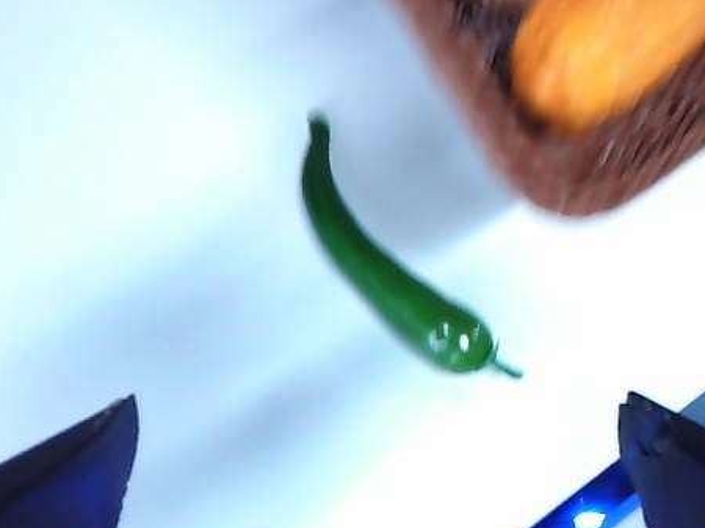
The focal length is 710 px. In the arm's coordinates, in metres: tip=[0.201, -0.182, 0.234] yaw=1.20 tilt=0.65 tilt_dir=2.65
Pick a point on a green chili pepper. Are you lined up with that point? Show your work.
Green chili pepper: pixel (384, 268)
Where the gripper would land if lowered vertically: (342, 460)
Error right in the image: about 0.018 m
Error up in the image: about 0.085 m
Image right, in the arm's axes = (cos(yaw), sin(yaw)) = (cos(1.20), sin(1.20)) = (0.362, 0.932)
Image up, in the arm's axes = (-sin(yaw), cos(yaw)) = (-0.932, 0.362)
Move = error right * image right + error up * image up = 0.018 * (0.362, 0.932) + 0.085 * (-0.932, 0.362) = (-0.073, 0.048) m
New position = tip + move = (0.201, -0.182) + (-0.073, 0.048) = (0.128, -0.134) m
Distance to move = sqrt((-0.073)^2 + 0.048^2) = 0.087 m
Lined up (within 0.02 m)? 0.087 >= 0.02, so no
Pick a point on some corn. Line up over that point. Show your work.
Corn: pixel (646, 10)
Where the gripper would land if lowered vertically: (342, 460)
Error right in the image: about 0.107 m
Error up in the image: about 0.158 m
Image right, in the arm's axes = (cos(yaw), sin(yaw)) = (cos(1.20), sin(1.20)) = (0.362, 0.932)
Image up, in the arm's axes = (-sin(yaw), cos(yaw)) = (-0.932, 0.362)
Move = error right * image right + error up * image up = 0.107 * (0.362, 0.932) + 0.158 * (-0.932, 0.362) = (-0.109, 0.157) m
New position = tip + move = (0.201, -0.182) + (-0.109, 0.157) = (0.092, -0.025) m
Distance to move = sqrt((-0.109)^2 + 0.157^2) = 0.191 m
Lined up to begin with (within 0.02 m)? 0.191 >= 0.02, so no
